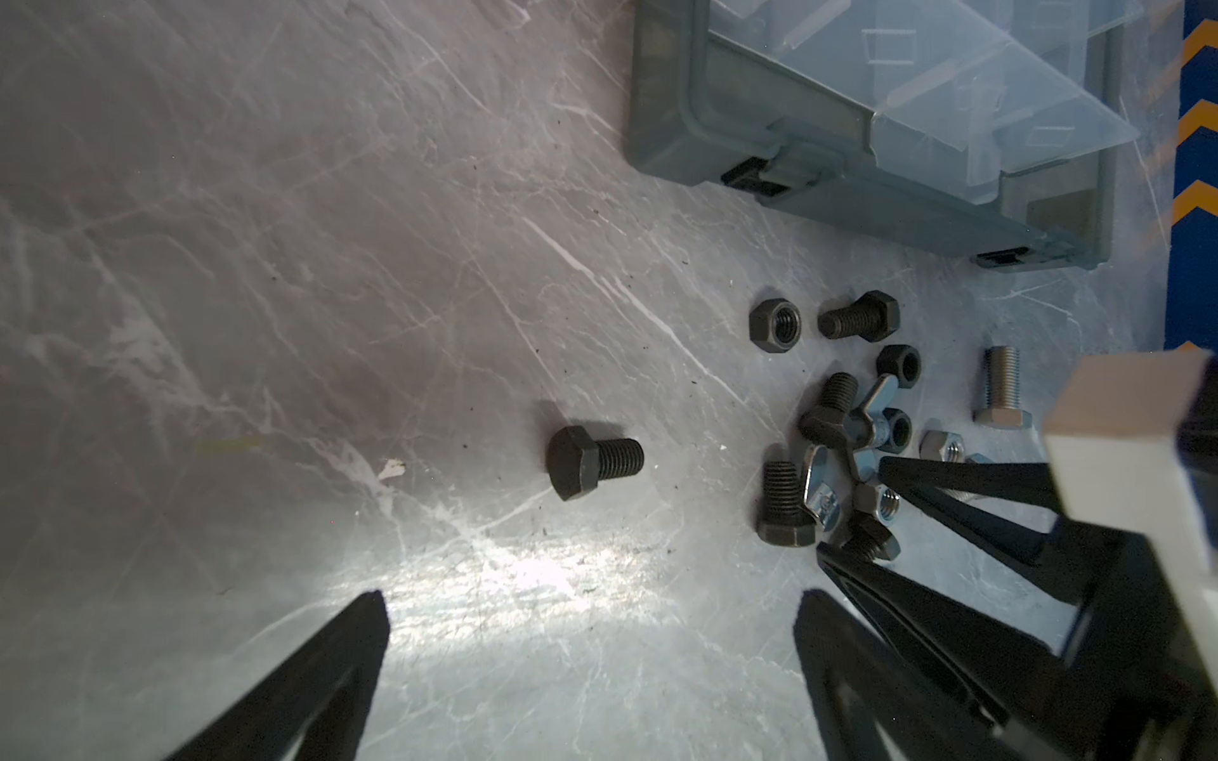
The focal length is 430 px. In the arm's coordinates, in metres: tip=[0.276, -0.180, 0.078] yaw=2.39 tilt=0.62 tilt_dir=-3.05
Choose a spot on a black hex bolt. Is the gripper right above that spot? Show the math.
Black hex bolt: at (581, 461)
Spot straight below the gripper: (509, 521)
Gap right in the image ≈ 0.017 m
Gap up in the image ≈ 0.023 m
Image right, in the arm's axes = (cos(yaw), sin(yaw)) = (cos(2.39), sin(2.39)) = (-0.731, 0.683)
Image up, in the arm's axes = (-sin(yaw), cos(yaw)) = (-0.683, -0.731)
Move = gap right × image right + gap up × image up = 0.017 × (-0.731, 0.683) + 0.023 × (-0.683, -0.731) = (-0.028, -0.005) m
Target = tip + move = (0.276, -0.180) + (-0.028, -0.005) = (0.248, -0.185) m
Length of the move = √((-0.028)² + (-0.005)²) = 0.028 m
Lined up (within 0.02 m)? 0.028 ≥ 0.02, so no
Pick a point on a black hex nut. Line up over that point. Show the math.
Black hex nut: at (776, 323)
Spot straight below the gripper: (509, 521)
Gap right in the image ≈ 0.123 m
Gap up in the image ≈ 0.070 m
Image right, in the arm's axes = (cos(yaw), sin(yaw)) = (cos(2.39), sin(2.39)) = (-0.731, 0.683)
Image up, in the arm's axes = (-sin(yaw), cos(yaw)) = (-0.683, -0.731)
Move = gap right × image right + gap up × image up = 0.123 × (-0.731, 0.683) + 0.070 × (-0.683, -0.731) = (-0.138, 0.033) m
Target = tip + move = (0.276, -0.180) + (-0.138, 0.033) = (0.138, -0.147) m
Length of the move = √((-0.138)² + 0.033²) = 0.142 m
Lined up already (within 0.02 m)? 0.142 ≥ 0.02, so no
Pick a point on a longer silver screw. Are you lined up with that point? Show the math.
Longer silver screw: at (1000, 416)
Spot straight below the gripper: (509, 521)
Gap right in the image ≈ 0.308 m
Gap up in the image ≈ 0.021 m
Image right, in the arm's axes = (cos(yaw), sin(yaw)) = (cos(2.39), sin(2.39)) = (-0.731, 0.683)
Image up, in the arm's axes = (-sin(yaw), cos(yaw)) = (-0.683, -0.731)
Move = gap right × image right + gap up × image up = 0.308 × (-0.731, 0.683) + 0.021 × (-0.683, -0.731) = (-0.239, 0.195) m
Target = tip + move = (0.276, -0.180) + (-0.239, 0.195) = (0.037, 0.015) m
Length of the move = √((-0.239)² + 0.195²) = 0.308 m
Lined up (within 0.02 m)? 0.308 ≥ 0.02, so no
